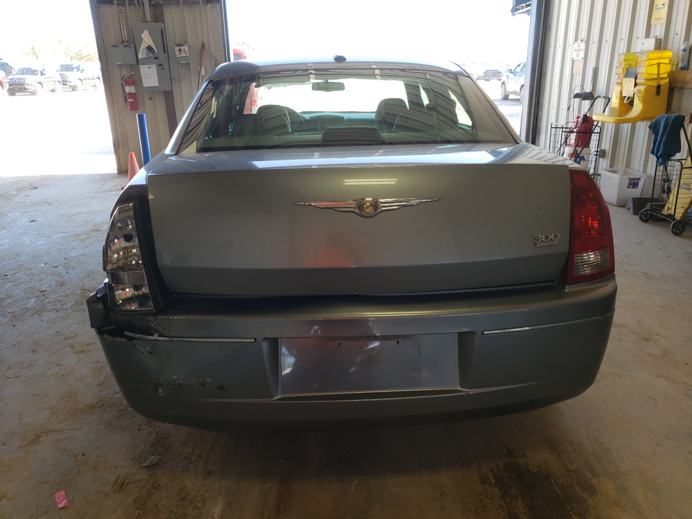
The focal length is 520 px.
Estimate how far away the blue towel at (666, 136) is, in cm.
435.3
